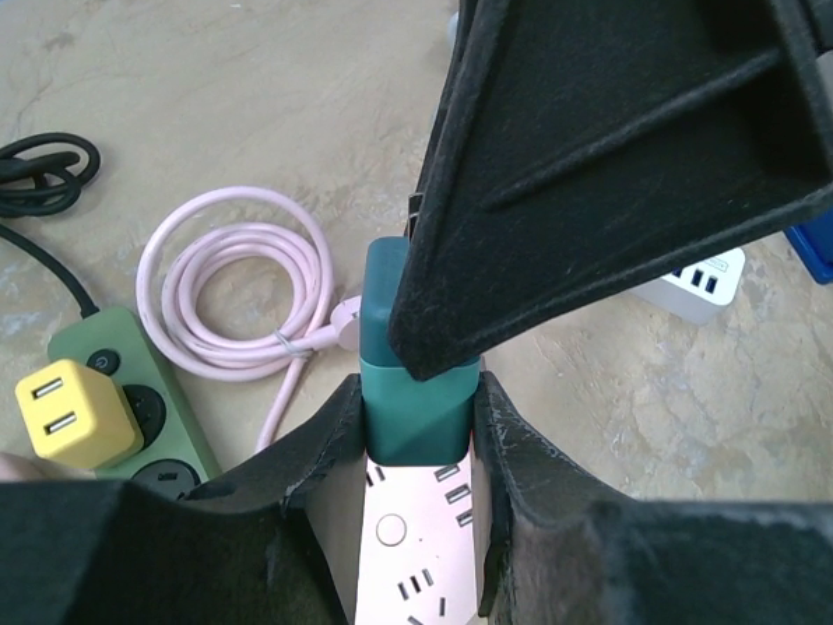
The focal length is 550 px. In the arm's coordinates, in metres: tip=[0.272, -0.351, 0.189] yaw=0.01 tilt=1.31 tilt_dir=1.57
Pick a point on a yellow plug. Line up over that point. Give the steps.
Yellow plug: at (81, 425)
Where the gripper would land: (424, 385)
Offset right in the image ≈ -0.144 m
Offset up in the image ≈ 0.009 m (as if seen from straight overhead; perspective puts the point's pixel below the landing spot)
Image right, in the arm's axes = (cos(yaw), sin(yaw)) = (cos(0.01), sin(0.01)) = (1.000, 0.010)
Image up, in the arm's axes = (-sin(yaw), cos(yaw)) = (-0.010, 1.000)
Move = offset right × image right + offset up × image up = -0.144 × (1.000, 0.010) + 0.009 × (-0.010, 1.000) = (-0.144, 0.008) m
New position = tip + move = (0.272, -0.351) + (-0.144, 0.008) = (0.128, -0.343) m
Length of the move = √((-0.144)² + 0.008²) = 0.144 m
Lined up to begin with (within 0.02 m)? 0.144 ≥ 0.02, so no
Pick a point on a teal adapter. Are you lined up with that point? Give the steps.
Teal adapter: at (399, 411)
Where the gripper would land: (424, 385)
Offset right in the image ≈ -0.005 m
Offset up in the image ≈ -0.016 m
Image right, in the arm's axes = (cos(yaw), sin(yaw)) = (cos(0.01), sin(0.01)) = (1.000, 0.010)
Image up, in the arm's axes = (-sin(yaw), cos(yaw)) = (-0.010, 1.000)
Move = offset right × image right + offset up × image up = -0.005 × (1.000, 0.010) + (-0.016) × (-0.010, 1.000) = (-0.005, -0.016) m
New position = tip + move = (0.272, -0.351) + (-0.005, -0.016) = (0.267, -0.367) m
Length of the move = √((-0.005)² + (-0.016)²) = 0.017 m
Lined up (within 0.02 m)? 0.017 < 0.02, so yes
